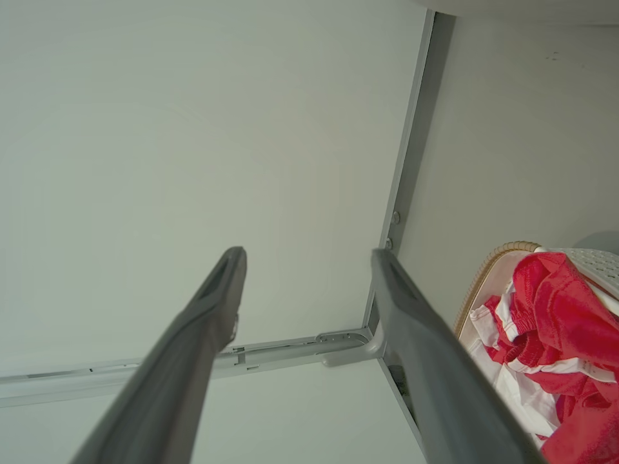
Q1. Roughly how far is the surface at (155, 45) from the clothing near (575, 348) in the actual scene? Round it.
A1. 0.74 m

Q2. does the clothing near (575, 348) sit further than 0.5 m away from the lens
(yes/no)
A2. no

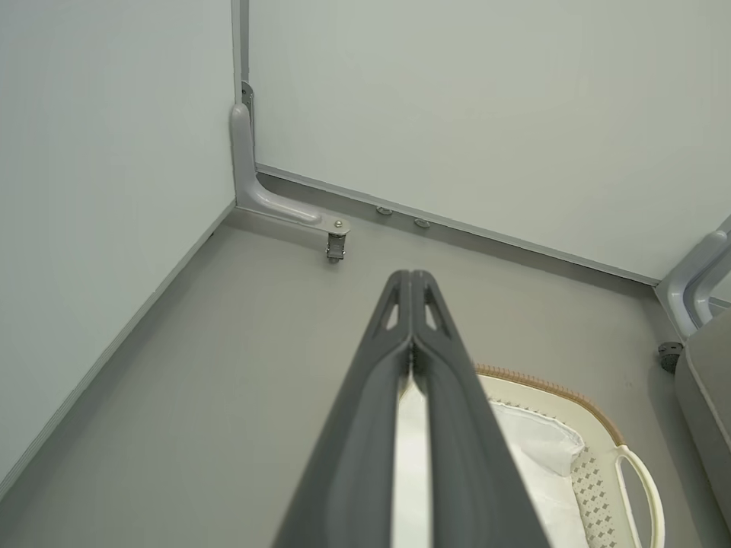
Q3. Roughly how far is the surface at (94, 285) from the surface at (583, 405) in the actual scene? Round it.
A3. 0.58 m

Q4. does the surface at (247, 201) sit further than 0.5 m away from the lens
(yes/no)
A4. yes

